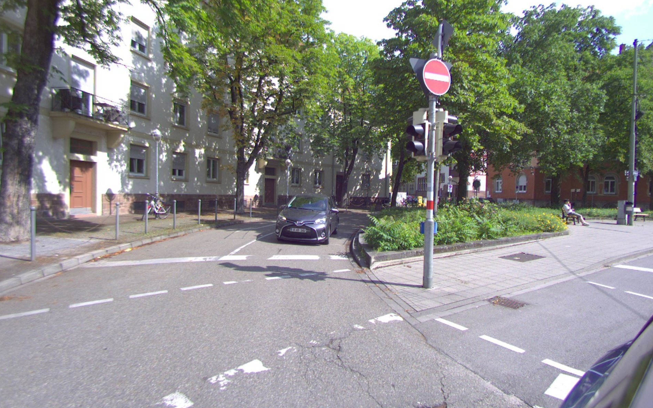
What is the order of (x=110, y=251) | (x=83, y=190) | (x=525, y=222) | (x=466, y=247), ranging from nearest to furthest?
(x=110, y=251) → (x=466, y=247) → (x=525, y=222) → (x=83, y=190)

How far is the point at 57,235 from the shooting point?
9.11 m

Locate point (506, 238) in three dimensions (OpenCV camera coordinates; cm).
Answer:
(561, 103, 1072)

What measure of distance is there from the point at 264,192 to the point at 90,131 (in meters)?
14.3

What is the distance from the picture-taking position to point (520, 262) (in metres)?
8.16

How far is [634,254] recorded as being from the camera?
9.61 metres

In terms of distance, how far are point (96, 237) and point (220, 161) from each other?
1468 centimetres

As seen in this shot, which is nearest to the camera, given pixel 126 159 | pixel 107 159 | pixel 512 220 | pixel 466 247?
pixel 466 247

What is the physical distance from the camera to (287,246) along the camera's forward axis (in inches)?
370

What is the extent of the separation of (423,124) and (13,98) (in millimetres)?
9154

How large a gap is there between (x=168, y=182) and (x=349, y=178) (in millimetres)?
20263

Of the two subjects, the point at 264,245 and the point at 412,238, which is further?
the point at 264,245

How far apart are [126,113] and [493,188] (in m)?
49.5

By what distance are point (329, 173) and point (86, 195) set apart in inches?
875

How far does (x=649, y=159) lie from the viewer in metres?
23.6

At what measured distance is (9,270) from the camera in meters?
5.78

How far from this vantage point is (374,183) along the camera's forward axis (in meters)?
38.1

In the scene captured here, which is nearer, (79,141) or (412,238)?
(412,238)

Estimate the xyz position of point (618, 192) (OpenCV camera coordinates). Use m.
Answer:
(35.58, -1.33, 42.01)

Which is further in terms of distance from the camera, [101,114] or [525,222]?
[101,114]

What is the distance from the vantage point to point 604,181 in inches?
1670

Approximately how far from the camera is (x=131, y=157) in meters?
17.2

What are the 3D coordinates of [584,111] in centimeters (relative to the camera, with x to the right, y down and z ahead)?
(1446, -496, 1924)
